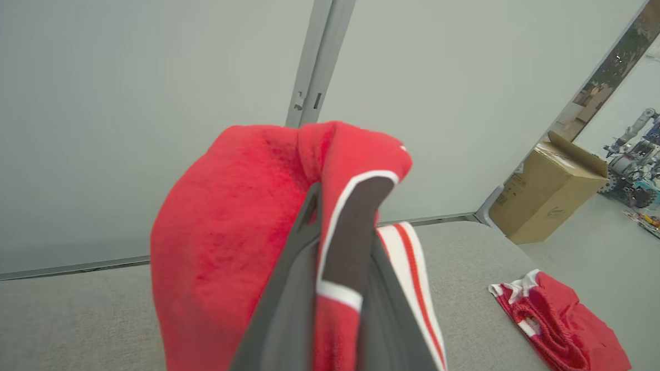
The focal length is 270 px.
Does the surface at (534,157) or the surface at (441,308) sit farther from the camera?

Comparing the surface at (441,308) and the surface at (534,157), the more distant object is the surface at (534,157).

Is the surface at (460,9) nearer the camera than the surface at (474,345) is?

no

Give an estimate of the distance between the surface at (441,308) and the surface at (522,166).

The actual distance between the surface at (441,308) and the surface at (522,166) is close to 0.949 m.

